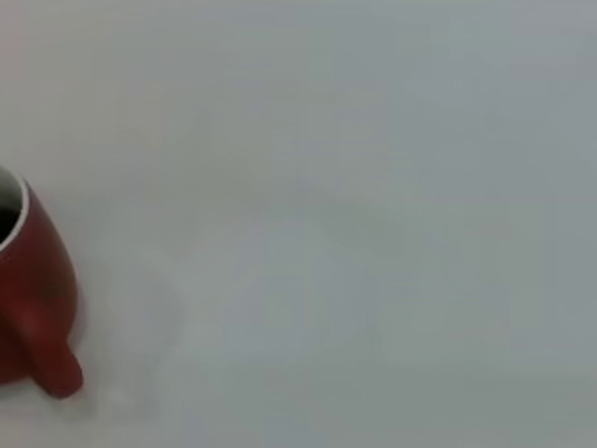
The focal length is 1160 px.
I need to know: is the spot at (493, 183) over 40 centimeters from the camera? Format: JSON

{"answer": true}

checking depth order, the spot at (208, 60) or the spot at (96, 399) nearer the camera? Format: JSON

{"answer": "spot at (96, 399)"}

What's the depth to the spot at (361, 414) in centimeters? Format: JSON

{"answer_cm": 56.2}

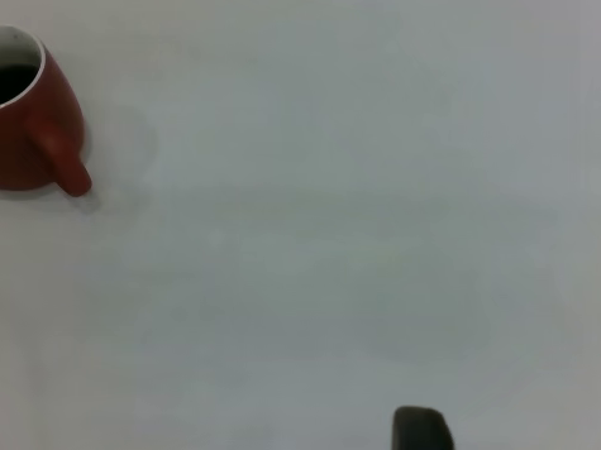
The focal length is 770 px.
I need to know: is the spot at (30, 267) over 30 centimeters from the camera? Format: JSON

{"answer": true}

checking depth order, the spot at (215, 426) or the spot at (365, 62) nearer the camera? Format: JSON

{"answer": "spot at (215, 426)"}

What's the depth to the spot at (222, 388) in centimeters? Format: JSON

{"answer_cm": 48.1}

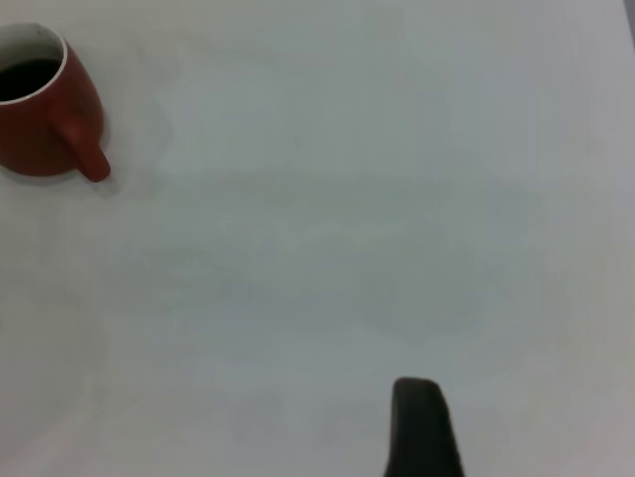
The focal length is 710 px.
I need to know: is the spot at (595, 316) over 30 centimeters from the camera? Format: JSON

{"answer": true}

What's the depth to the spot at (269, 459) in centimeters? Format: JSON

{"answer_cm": 45.5}

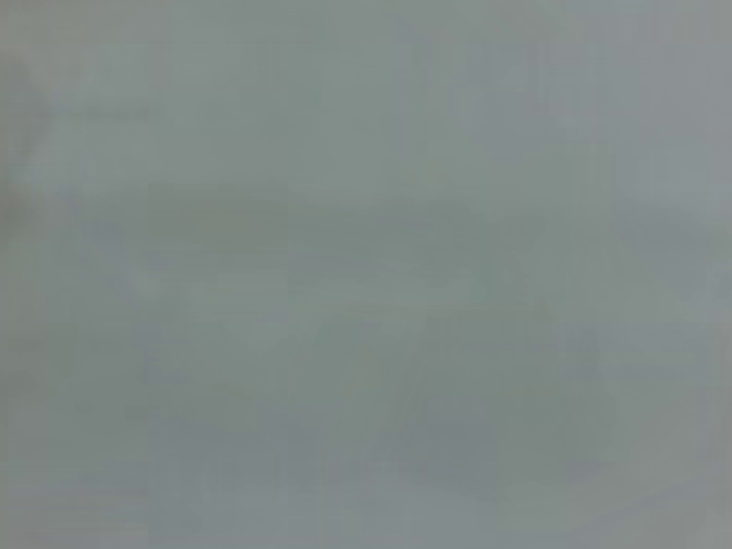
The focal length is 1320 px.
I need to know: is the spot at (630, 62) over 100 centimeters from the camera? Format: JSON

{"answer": false}

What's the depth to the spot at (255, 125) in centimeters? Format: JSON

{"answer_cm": 57.4}

